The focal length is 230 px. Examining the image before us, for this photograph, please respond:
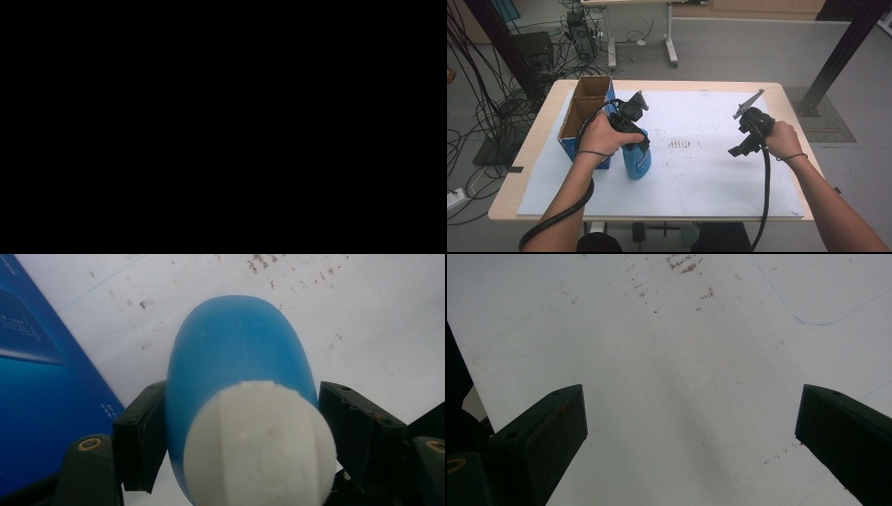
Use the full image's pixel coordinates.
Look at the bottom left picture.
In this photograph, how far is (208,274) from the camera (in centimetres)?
22.9

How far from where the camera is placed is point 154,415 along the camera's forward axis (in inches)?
3.16

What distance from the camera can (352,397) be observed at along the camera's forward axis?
86 millimetres

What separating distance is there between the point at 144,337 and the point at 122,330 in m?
0.023

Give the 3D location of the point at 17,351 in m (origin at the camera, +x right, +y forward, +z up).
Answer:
(-0.128, 0.141, 0.018)

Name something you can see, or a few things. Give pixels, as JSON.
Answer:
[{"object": "bottle", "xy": [236, 342]}, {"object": "white cap", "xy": [259, 443]}]

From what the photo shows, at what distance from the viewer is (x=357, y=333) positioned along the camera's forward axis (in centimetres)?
23.9

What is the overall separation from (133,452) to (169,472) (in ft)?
0.607

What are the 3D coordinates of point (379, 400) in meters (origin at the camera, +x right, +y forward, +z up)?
(0.169, 0.243, -0.022)

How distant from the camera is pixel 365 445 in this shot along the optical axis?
73 mm

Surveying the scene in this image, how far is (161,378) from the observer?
232 mm

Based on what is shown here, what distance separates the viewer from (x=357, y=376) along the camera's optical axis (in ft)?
0.792

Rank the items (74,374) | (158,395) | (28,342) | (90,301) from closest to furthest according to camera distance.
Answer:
(158,395)
(28,342)
(74,374)
(90,301)

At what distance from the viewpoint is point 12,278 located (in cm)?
18.9

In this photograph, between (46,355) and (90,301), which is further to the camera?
(90,301)

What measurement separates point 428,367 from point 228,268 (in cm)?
23.8

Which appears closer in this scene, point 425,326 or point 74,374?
point 74,374

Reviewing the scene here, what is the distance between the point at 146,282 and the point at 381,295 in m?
0.244
